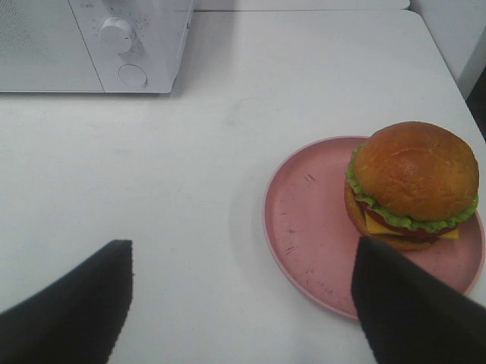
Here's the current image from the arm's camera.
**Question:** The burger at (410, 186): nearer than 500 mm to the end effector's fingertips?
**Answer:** yes

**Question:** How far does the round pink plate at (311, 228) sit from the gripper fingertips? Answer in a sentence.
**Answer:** The round pink plate at (311, 228) is located 285 mm from the end effector's fingertips.

